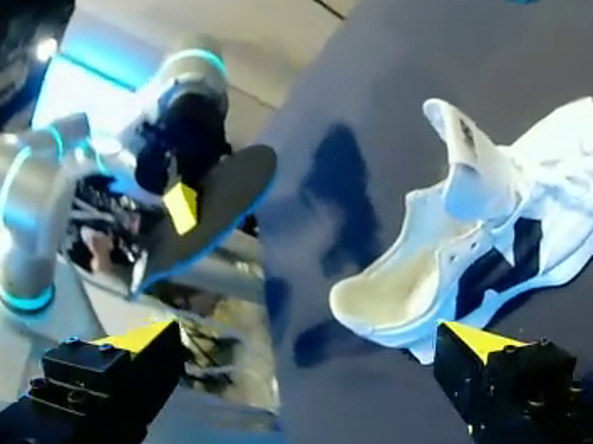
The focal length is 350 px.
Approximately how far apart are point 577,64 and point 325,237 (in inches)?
16.77

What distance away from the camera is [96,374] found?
66 millimetres

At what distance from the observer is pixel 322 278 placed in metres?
0.515

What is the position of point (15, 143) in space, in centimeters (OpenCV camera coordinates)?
(-41.2, -10.5, 38.5)

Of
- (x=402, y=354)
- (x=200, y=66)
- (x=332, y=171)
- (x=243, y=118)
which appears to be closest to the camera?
(x=402, y=354)

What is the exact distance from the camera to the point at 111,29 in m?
1.608

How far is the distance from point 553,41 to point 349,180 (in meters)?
0.366

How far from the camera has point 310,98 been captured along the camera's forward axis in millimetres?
817

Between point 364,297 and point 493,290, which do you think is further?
point 364,297

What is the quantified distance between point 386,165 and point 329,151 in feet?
0.573

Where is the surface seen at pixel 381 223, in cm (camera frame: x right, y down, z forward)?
(11.0, 0.3, 45.1)

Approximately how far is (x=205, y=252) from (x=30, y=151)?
0.357 meters

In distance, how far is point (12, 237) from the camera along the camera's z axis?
394 millimetres

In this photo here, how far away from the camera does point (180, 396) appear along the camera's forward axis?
73.4 centimetres

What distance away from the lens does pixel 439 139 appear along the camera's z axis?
16.08 inches

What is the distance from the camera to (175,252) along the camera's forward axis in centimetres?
28.5

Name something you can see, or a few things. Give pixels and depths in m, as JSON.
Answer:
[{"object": "black insole", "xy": [232, 188], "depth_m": 0.271}, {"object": "white sneaker", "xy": [489, 211], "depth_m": 0.201}]

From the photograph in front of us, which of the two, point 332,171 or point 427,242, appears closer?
point 427,242
